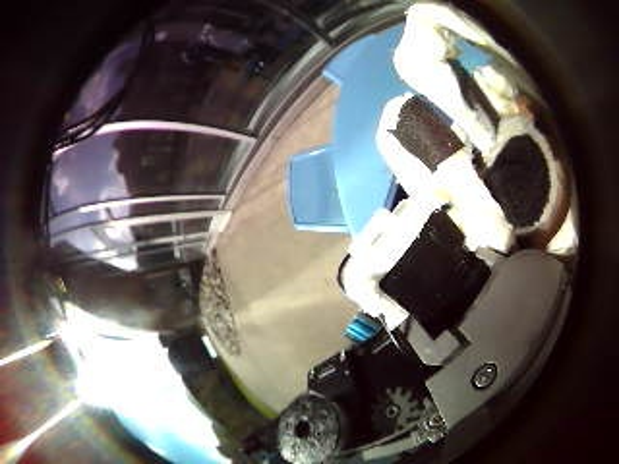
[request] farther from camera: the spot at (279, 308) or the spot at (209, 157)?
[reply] Checking the spot at (279, 308) against the spot at (209, 157), the farther from the camera turns out to be the spot at (279, 308).
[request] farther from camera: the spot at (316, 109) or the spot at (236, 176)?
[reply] Checking the spot at (316, 109) against the spot at (236, 176), the farther from the camera turns out to be the spot at (236, 176).
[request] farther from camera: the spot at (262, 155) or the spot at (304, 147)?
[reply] Checking the spot at (262, 155) against the spot at (304, 147), the farther from the camera turns out to be the spot at (262, 155).
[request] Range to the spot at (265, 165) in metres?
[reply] The z-distance from the camera to the spot at (265, 165) is 1.76 meters.
